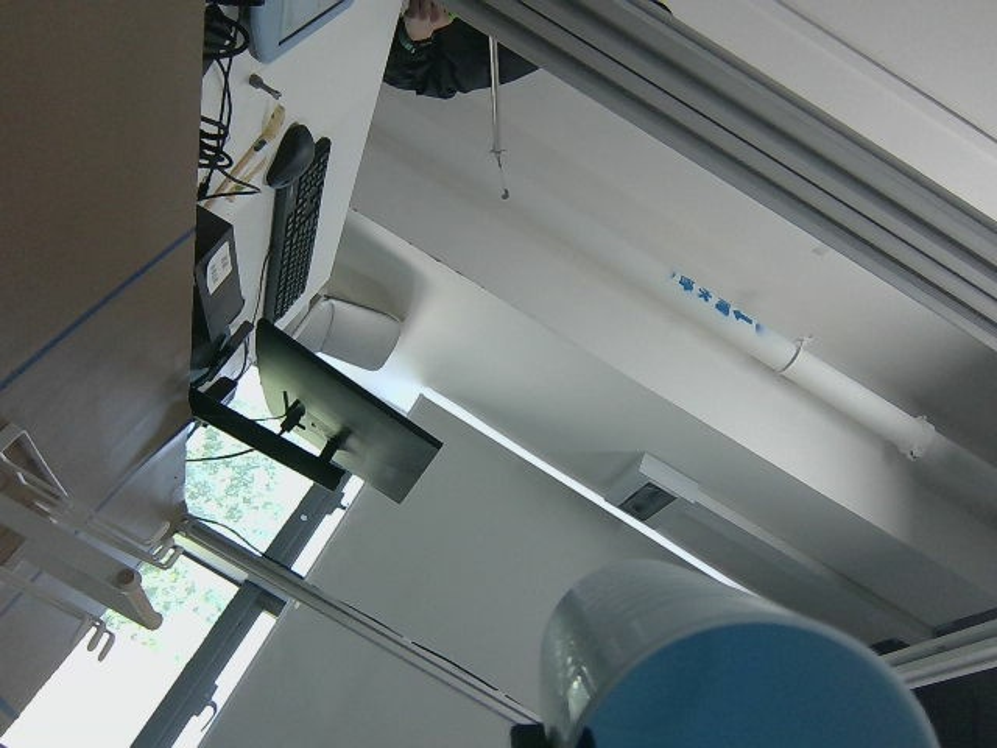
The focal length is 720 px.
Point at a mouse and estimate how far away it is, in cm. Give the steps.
Location: (296, 151)
Edges: (277, 188), (307, 128)
Span in the image = √((307 − 277)² + (188 − 128)²) = 67 px
True span ≈ 10.3 cm
Distance from the camera = focal length × true span / span in the image = 720 × 10.3 / 67 = 110.7 cm
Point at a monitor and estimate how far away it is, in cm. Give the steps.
Location: (359, 432)
Edges: (257, 363), (420, 476)
Span in the image = √((420 − 257)² + (476 − 363)²) = 198 px
True span ≈ 31.5 cm
Distance from the camera = focal length × true span / span in the image = 720 × 31.5 / 198 = 114.5 cm
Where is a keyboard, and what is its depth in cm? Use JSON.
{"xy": [296, 201], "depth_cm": 124.8}
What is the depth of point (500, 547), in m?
2.790
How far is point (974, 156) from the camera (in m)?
2.220
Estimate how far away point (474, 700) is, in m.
1.356
